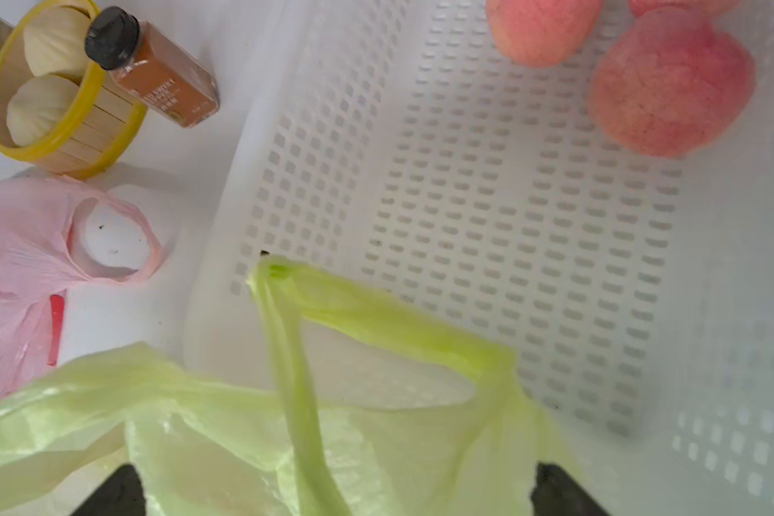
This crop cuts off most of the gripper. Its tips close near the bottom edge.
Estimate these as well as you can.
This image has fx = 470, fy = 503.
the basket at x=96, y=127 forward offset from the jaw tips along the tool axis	36 cm.
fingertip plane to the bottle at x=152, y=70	31 cm.
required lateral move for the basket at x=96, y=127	Left.
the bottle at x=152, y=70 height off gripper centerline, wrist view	2 cm up.
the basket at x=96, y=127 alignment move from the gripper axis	22 cm left, then 4 cm down.
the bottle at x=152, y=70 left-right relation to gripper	Left.
